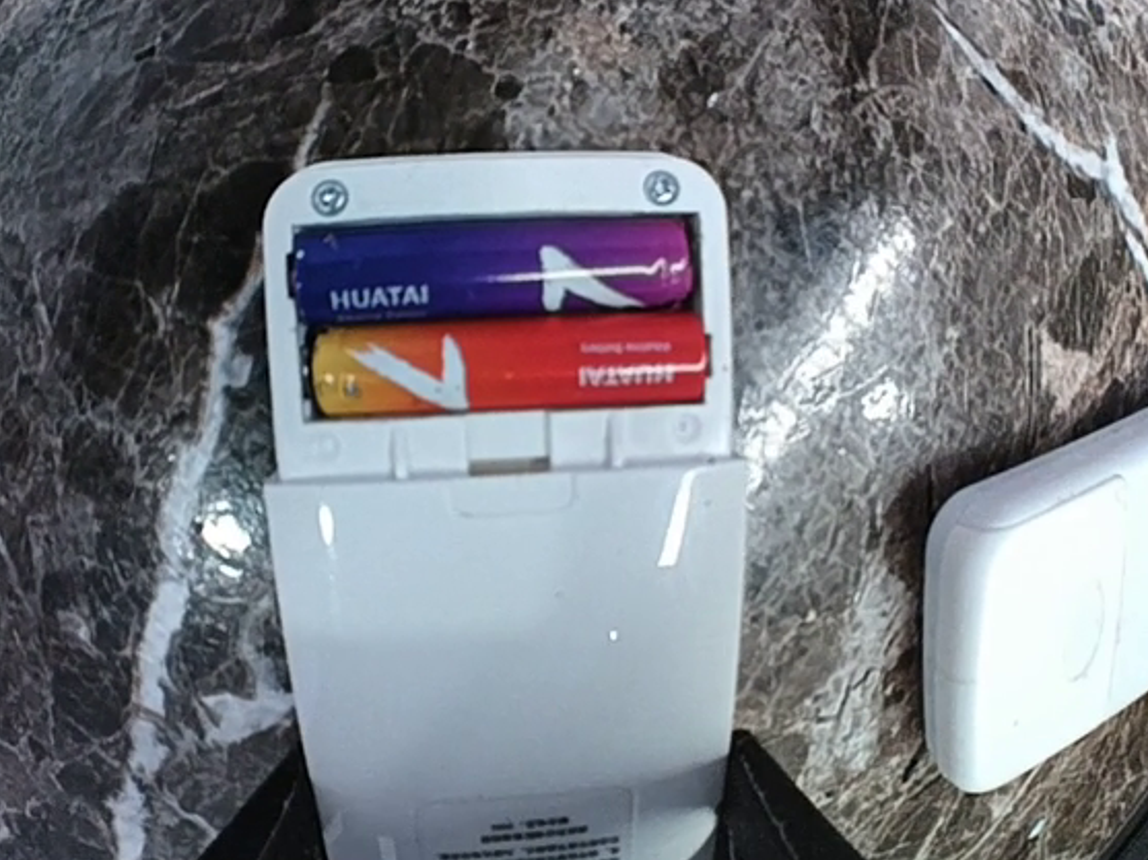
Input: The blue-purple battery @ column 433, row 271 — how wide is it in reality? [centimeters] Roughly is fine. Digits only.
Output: 1
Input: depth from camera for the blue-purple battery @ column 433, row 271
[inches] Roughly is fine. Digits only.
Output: 3
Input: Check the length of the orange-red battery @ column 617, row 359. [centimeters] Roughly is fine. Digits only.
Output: 4
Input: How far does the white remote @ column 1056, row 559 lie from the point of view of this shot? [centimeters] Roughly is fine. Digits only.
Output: 8
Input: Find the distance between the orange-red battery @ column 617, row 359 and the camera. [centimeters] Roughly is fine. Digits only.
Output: 7
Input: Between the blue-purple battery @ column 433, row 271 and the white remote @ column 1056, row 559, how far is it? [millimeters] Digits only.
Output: 96
